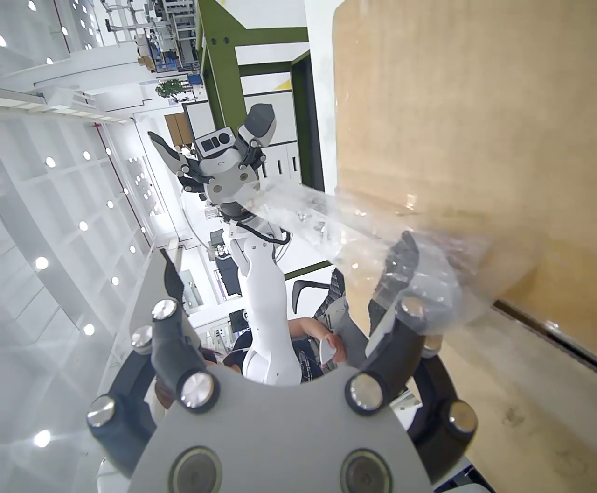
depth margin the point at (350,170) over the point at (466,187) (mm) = 63
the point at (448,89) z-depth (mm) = 72
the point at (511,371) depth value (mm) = 76
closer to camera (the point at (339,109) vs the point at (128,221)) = point at (339,109)
